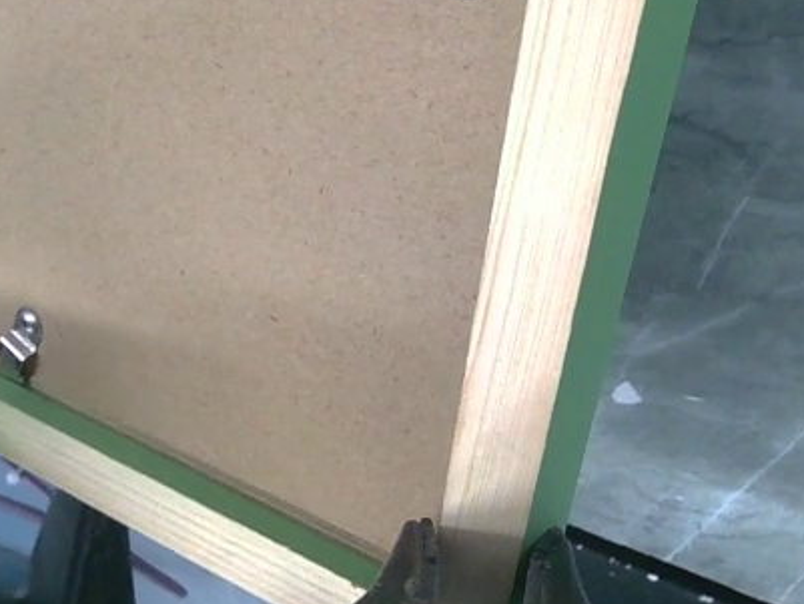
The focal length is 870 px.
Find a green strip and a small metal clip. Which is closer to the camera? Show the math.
Green strip: at (626, 175), depth ~ 11.1 cm
Small metal clip: at (19, 346), depth ~ 19.1 cm
Comparison: 11.1 < 19.1
Answer: green strip
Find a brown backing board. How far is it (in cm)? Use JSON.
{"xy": [165, 147], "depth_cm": 15.8}
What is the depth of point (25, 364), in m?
0.19
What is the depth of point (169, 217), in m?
0.16
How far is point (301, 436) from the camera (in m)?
0.17
